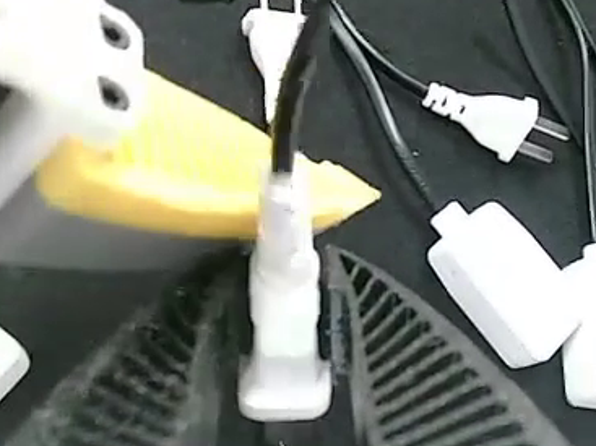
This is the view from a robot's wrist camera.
The photo places the point at 54,8 at a depth of ninety-nine millimetres.
The range from the camera to the point at 12,339 is one hundred ninety-nine millimetres.
The distance from the camera to the point at 447,393 comes out to ninety-six millimetres.
From where the picture was taken, the point at 301,7 is about two hundred seventy-two millimetres away.
Measured point to point, the point at 447,393 and the point at 301,7 are two hundred five millimetres apart.
Measured from the camera, the point at 207,158 is one hundred seventeen millimetres away.
The estimated depth of the point at 437,427 from the camera is ninety-one millimetres.
